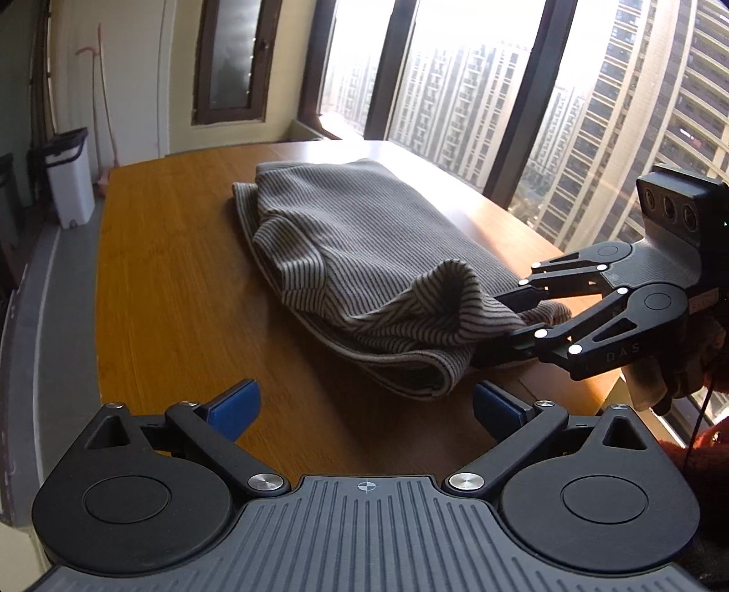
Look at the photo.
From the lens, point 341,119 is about 179cm away.
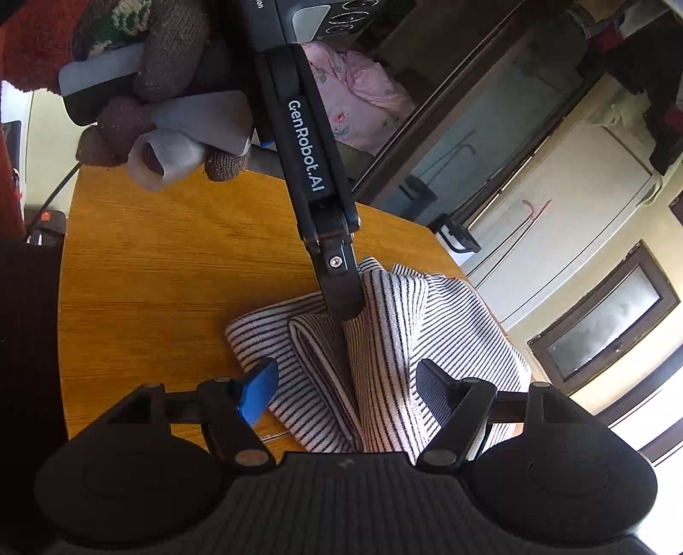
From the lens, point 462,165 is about 191cm away.
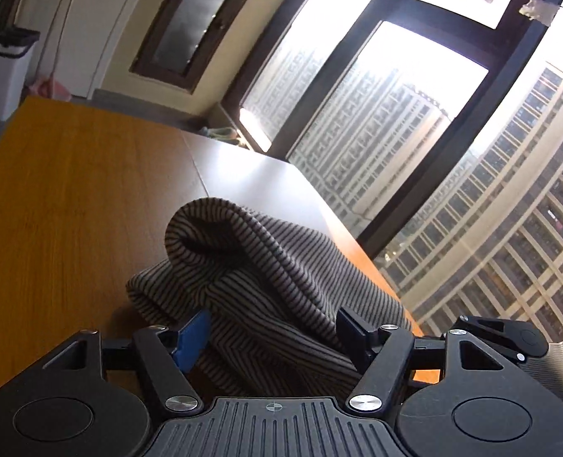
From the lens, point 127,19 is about 130cm away.
